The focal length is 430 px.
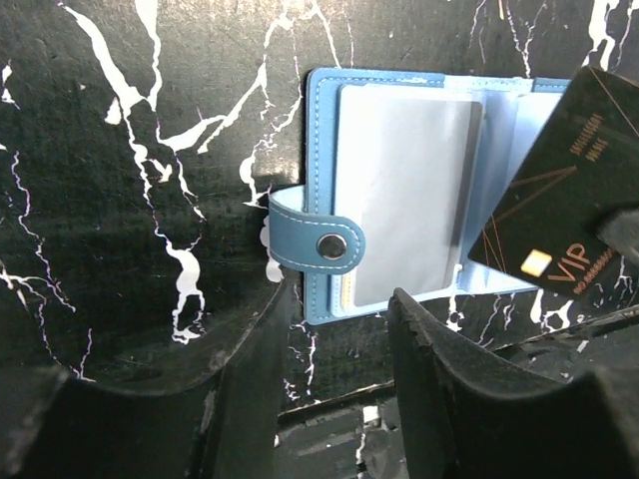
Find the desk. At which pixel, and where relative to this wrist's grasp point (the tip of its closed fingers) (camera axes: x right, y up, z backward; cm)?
(78, 200), offset (-8.2, 3.2, 0.9)

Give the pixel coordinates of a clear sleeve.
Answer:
(407, 200)

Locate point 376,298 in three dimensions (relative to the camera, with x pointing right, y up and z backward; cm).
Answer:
(2.5, -2.6, -18.7)

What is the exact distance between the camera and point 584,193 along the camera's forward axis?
0.155 meters

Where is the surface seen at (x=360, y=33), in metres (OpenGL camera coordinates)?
(0.015, 0.074, -0.155)

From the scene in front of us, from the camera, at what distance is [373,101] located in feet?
0.529

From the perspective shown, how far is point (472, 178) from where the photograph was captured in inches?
7.33

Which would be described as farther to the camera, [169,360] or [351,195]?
[351,195]

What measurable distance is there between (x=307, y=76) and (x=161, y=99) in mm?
50

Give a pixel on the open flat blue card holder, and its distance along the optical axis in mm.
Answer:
[324, 131], 157 mm

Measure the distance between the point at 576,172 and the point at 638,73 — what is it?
4.56 inches

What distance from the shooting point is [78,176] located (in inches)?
5.41

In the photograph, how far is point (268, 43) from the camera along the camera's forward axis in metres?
0.145

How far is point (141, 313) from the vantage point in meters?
0.160

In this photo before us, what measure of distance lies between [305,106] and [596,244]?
0.124 meters

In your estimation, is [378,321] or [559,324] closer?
[378,321]

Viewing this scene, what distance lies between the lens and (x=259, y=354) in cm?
10.1

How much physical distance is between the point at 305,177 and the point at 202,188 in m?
0.038

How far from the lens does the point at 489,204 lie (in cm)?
19.2
